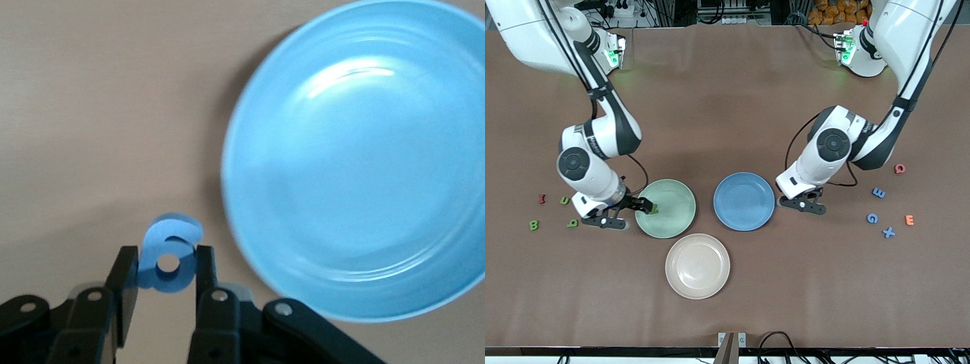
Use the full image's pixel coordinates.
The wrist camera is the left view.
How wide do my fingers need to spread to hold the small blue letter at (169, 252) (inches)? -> ~0.9 inches
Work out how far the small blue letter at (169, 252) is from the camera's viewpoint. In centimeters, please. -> ~14.8 centimeters
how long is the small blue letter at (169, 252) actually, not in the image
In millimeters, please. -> ~32 millimeters
